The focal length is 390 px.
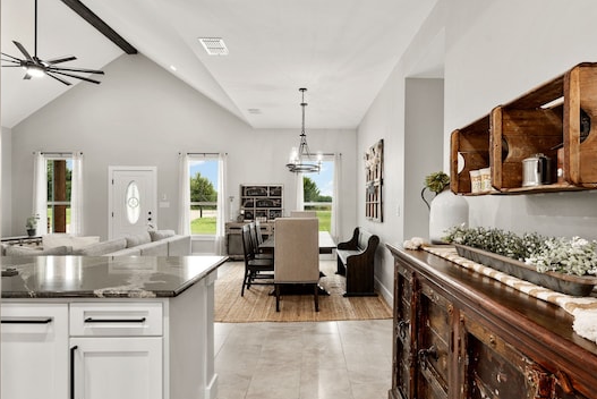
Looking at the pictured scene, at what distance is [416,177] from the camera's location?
414 cm

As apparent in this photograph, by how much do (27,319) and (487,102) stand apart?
249 centimetres

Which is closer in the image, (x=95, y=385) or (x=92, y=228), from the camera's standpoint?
(x=95, y=385)

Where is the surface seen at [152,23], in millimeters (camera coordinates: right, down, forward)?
(-1951, -2363, 5431)

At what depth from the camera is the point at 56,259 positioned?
286cm

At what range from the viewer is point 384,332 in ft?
12.5

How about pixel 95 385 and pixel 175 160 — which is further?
pixel 175 160

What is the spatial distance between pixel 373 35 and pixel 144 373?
3382mm

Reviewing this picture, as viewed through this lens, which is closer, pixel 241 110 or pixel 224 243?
pixel 241 110

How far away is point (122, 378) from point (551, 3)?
241 cm

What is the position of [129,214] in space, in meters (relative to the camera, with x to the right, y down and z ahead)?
(-3.67, 0.34, 8.80)

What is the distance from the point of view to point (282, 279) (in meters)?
4.57

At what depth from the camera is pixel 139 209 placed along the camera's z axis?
8809mm

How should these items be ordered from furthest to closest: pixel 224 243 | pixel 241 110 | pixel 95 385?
1. pixel 224 243
2. pixel 241 110
3. pixel 95 385

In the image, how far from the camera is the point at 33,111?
897 centimetres

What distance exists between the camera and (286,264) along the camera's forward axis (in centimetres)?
456

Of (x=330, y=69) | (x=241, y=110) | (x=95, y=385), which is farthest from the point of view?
(x=241, y=110)

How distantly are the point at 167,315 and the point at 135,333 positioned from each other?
0.16m

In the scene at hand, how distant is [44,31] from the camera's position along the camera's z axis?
6844 mm

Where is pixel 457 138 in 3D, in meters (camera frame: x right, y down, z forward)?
(0.72, -0.28, 1.76)

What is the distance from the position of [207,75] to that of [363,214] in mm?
3741

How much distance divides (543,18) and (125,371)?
2.36 m

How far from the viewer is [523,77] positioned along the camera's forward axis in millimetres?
1732
